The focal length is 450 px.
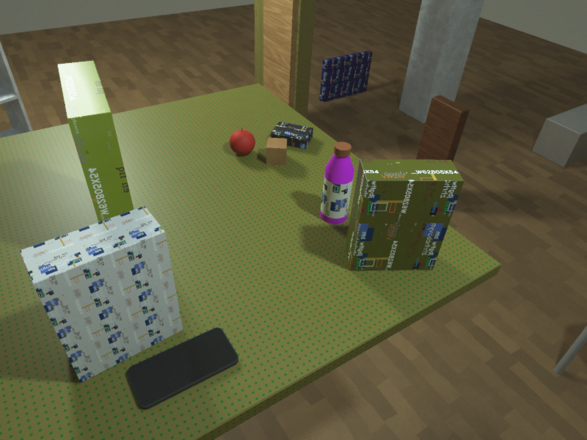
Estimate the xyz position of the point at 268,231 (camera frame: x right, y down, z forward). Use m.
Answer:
(-0.047, 0.022, 0.857)

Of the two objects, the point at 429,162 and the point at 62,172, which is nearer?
the point at 429,162

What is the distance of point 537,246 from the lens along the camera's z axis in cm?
219.7

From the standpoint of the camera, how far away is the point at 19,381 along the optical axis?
60.2 cm

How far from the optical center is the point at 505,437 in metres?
1.466

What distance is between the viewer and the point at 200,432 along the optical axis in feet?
1.842

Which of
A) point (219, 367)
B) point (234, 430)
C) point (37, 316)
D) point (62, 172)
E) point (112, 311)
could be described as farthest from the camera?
point (234, 430)

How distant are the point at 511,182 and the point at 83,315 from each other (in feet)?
8.490

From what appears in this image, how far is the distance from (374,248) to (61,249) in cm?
46.9

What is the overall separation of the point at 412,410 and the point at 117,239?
1.318 metres

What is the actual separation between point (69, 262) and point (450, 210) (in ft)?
1.784

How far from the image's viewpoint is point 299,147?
3.596 feet

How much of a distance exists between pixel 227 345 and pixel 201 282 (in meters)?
0.138

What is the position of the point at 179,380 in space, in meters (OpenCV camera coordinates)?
(-0.154, 0.217, 0.604)

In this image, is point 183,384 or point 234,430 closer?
point 183,384

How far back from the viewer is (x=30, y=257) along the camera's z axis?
0.506 meters

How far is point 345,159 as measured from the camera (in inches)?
31.59

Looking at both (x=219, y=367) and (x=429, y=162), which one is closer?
(x=219, y=367)

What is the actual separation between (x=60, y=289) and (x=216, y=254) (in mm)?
325

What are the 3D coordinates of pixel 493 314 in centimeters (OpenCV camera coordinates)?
(82.6, 39.3, 185.4)

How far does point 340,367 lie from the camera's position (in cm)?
163.3

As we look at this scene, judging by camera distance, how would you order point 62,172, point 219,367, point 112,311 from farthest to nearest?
point 62,172 > point 219,367 > point 112,311

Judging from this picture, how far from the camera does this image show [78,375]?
592mm
